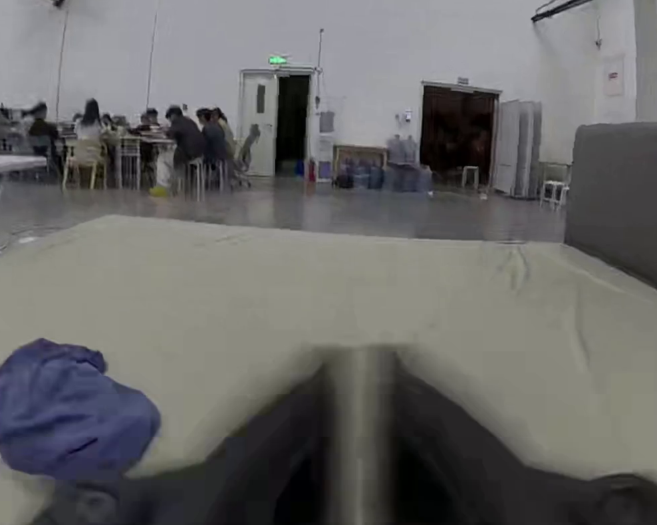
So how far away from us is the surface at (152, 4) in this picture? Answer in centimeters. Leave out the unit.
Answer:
596.0
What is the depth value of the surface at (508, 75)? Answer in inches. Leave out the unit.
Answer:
253.7
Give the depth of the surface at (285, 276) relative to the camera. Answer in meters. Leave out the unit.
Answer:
1.011
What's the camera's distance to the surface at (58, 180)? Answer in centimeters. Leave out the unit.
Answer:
492.0
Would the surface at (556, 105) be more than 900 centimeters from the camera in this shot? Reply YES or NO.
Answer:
NO
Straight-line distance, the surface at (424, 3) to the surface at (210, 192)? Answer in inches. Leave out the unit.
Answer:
212.1
